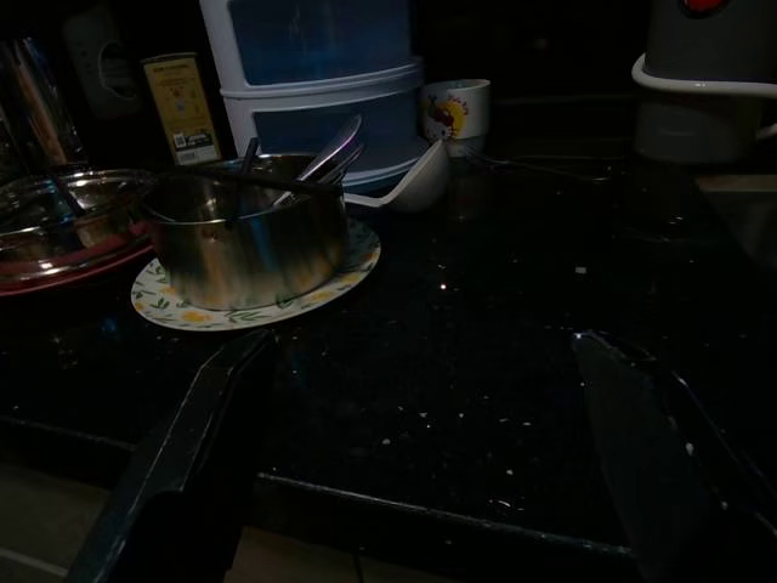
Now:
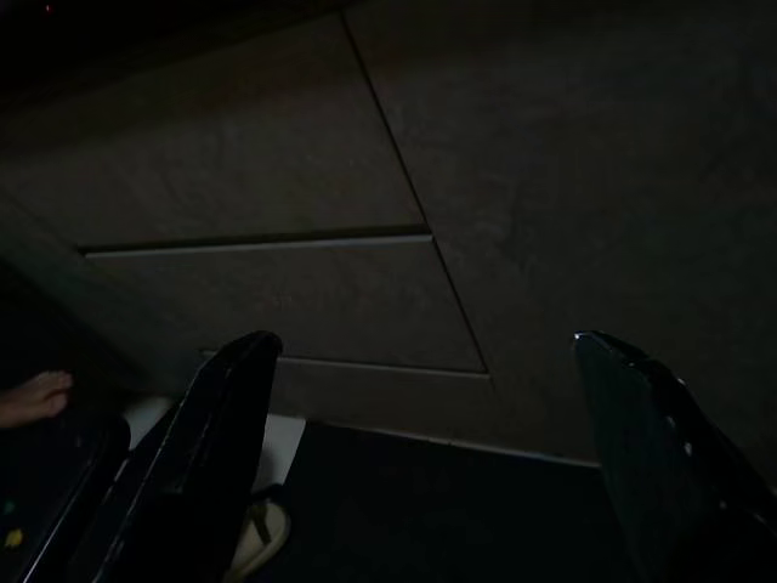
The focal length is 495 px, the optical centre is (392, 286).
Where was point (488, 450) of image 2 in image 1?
out of view
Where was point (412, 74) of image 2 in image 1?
out of view
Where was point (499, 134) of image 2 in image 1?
out of view
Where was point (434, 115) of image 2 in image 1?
out of view
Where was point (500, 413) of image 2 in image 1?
out of view
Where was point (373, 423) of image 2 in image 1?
out of view
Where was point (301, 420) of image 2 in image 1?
out of view
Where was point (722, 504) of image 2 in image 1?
on the gripper
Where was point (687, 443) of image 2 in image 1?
on the gripper
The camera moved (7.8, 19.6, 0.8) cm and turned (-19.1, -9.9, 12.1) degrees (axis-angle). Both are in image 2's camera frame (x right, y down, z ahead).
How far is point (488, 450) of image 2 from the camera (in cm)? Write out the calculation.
In image 1: out of view, so can't triangulate
Depth by eye ≈ 78.0 cm
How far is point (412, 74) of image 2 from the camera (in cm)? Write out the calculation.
In image 1: out of view, so can't triangulate
Depth by eye ≈ 29.7 cm
